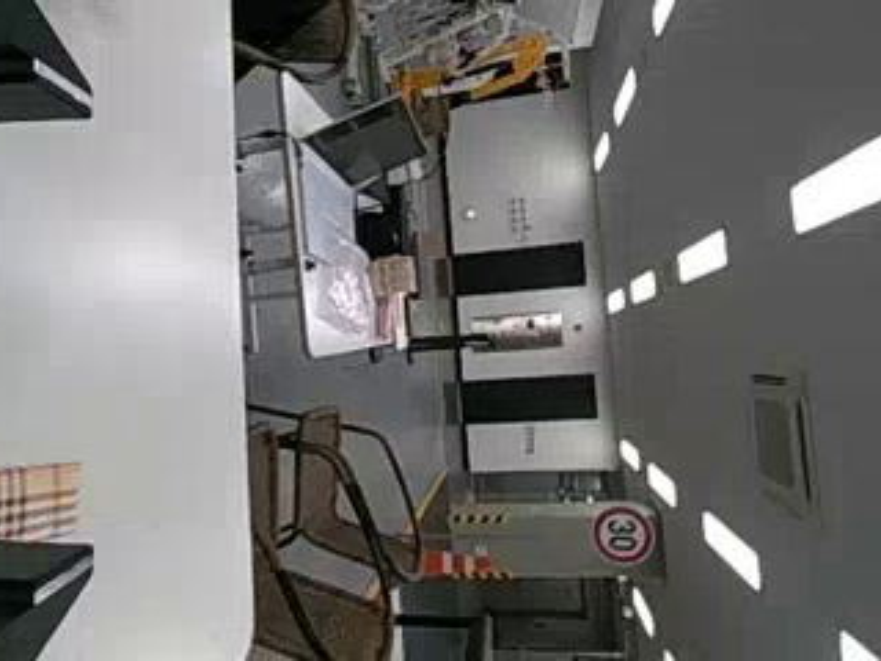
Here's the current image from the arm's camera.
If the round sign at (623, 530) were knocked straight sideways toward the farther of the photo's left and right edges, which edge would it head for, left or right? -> left
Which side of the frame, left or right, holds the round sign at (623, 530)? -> right
